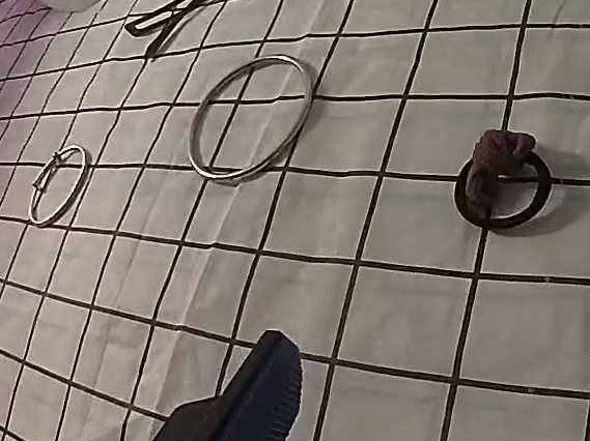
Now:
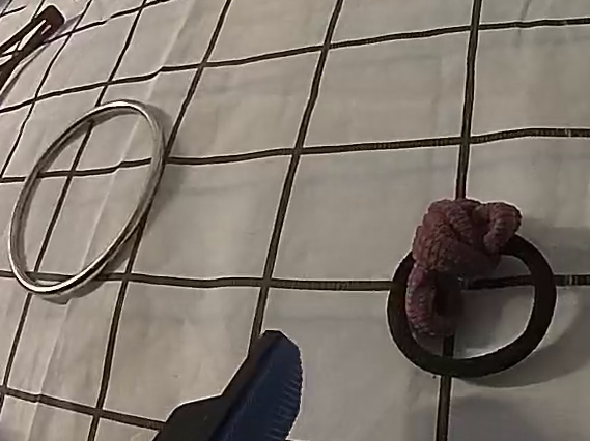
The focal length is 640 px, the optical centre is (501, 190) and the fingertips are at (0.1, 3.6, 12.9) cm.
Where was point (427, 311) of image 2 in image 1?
[477, 191]
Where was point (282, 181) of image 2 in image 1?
[394, 115]
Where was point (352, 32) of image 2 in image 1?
[443, 21]
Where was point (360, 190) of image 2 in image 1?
[443, 123]
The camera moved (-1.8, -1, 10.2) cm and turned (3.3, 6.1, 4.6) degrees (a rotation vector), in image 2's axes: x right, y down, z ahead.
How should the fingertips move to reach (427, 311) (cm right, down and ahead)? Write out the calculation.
Same point in image 1: (477, 191)
Lens distortion: small
With the camera's turn undone = (477, 191) rotated by (-3.3, -6.1, -4.6) degrees = (410, 233)
Parallax in y = 233 - 311 = -78 px
Pixels from centre = 233 - 190 = 43 px
Depth = (focal length · move down - pixels from centre · move ahead) / parallax = (640 · (-1) - 43 · 10.2) / (-78) = (-640 - 438.6) / (-78) = -1078.6 / (-78) = 13.8 cm
Right of the camera = (x - centre x) · depth / focal length = (427 - 501) · 13.8 / 640 = -1.6 cm
Down from the camera = (y - centre y) · depth / focal length = (311 - 190) · 13.8 / 640 = 2.6 cm
Offset = (right, down, depth) - fingertips = (-1.6, 2.6, 13.8) - (0.1, 3.6, 12.9) = (-1.7, -1.0, 0.9) cm
Would the fingertips close on that exact spot? maybe
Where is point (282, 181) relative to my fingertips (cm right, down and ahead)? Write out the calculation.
Same point in image 1: (394, 115)
Lens distortion: too large to triangulate
Estimated depth ≈ 16.6 cm
Right of the camera ≈ -5.9 cm
Down from the camera ≈ -0.3 cm
Offset = (right, down, depth) - fingertips = (-5.9, -0.3, 16.6) - (0.1, 3.6, 12.9) = (-6.0, -3.9, 3.7) cm
Would the fingertips close on that exact spot? no
